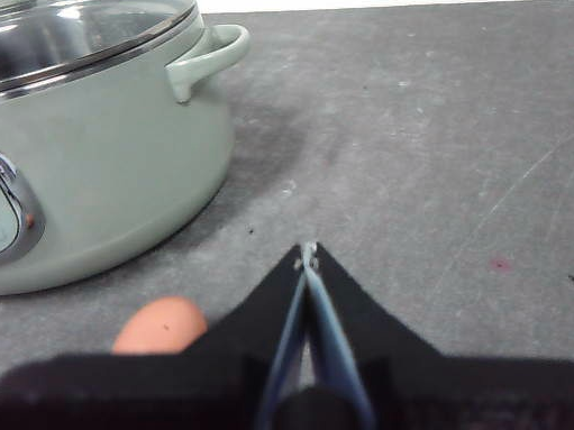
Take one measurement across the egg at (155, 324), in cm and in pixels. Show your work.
Physical size ≈ 3.9 cm
Endpoints: (124, 326), (206, 323)
Size in pixels = √((206 − 124)² + (326 − 323)²) = 82 px
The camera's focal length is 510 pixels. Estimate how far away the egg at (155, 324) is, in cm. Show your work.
Depth = focal length × physical size / size in pixels = 510 × 3.9 / 82 = 24.3 cm
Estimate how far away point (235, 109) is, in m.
0.524
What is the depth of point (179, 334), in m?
0.236
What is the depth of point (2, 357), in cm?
27.9
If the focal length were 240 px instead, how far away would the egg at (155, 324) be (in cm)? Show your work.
Depth = focal length × physical size / size in pixels = 240 × 3.9 / 82 = 11.4 cm
